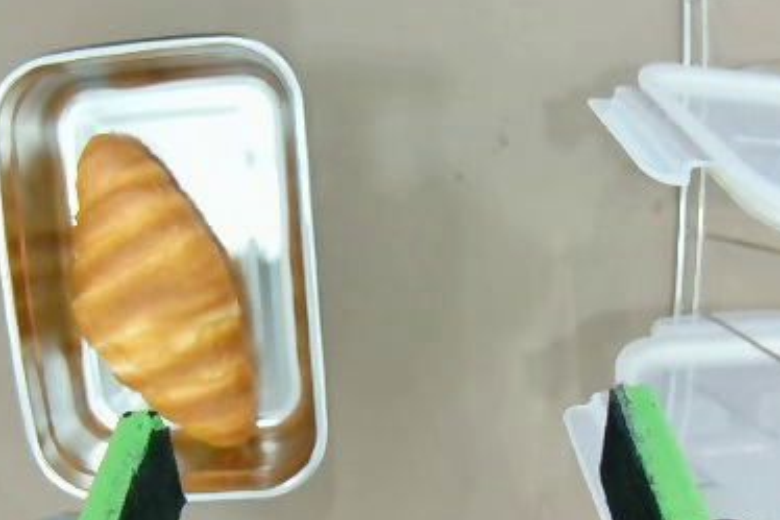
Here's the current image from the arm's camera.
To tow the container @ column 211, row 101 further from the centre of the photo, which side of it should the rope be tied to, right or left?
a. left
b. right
a.
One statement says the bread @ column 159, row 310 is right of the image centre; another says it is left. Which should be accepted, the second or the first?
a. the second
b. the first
a.
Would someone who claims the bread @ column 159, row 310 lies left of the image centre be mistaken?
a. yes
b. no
b.
